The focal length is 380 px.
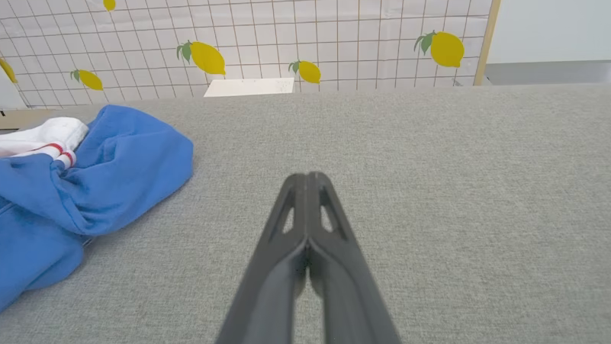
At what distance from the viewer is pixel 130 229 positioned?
0.901 ft

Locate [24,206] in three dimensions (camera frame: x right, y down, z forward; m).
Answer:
(-0.179, 0.022, 0.226)

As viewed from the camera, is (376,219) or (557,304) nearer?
(557,304)

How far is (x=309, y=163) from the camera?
12.64 inches

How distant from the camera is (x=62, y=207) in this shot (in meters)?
0.230

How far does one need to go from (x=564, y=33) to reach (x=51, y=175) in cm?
126.9

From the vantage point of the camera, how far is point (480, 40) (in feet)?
2.860

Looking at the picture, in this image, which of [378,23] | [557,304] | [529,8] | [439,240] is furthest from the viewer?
[529,8]

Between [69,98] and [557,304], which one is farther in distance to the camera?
[69,98]

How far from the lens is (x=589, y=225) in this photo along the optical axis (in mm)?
255

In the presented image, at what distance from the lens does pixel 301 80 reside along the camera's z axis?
955mm

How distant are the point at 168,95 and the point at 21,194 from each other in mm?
833

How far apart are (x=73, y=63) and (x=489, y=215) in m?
1.063

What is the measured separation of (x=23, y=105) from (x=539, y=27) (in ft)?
4.957

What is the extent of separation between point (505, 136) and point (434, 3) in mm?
603

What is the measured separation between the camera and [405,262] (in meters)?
0.241

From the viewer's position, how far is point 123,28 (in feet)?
2.877

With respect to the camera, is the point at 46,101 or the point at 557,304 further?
the point at 46,101

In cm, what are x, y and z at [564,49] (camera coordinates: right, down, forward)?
(75.4, -35.6, 106.9)

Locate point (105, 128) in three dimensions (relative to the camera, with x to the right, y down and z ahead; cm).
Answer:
(-16.7, -3.7, 30.0)

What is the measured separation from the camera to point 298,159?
12.88 inches

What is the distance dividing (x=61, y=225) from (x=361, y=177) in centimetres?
21.9

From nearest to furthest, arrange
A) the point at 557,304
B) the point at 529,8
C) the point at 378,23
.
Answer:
the point at 557,304
the point at 378,23
the point at 529,8
